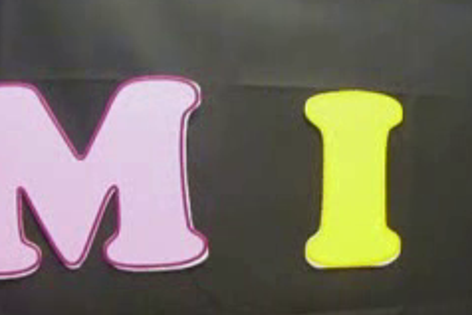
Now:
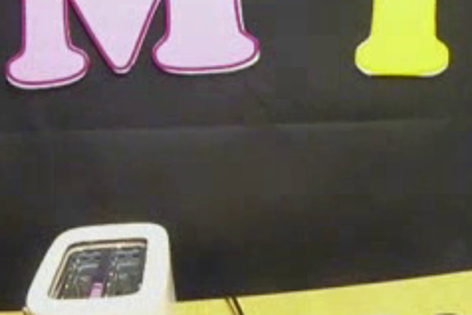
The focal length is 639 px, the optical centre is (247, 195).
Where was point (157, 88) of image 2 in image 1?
[108, 283]
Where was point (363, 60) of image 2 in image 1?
[313, 254]
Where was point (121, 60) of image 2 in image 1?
[73, 256]
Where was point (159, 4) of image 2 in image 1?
[109, 202]
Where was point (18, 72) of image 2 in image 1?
out of view
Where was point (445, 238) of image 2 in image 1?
out of view
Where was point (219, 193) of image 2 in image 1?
out of view
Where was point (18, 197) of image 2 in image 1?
out of view
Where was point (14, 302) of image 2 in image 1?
out of view
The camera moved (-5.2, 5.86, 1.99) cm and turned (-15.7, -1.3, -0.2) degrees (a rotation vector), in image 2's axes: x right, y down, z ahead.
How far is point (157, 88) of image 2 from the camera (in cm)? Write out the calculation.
In image 1: (108, 283)
Lens distortion: too large to triangulate
Depth ≈ 84.9 cm
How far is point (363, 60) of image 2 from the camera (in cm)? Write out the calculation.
In image 1: (313, 254)
Lens distortion: too large to triangulate
Depth ≈ 89.8 cm
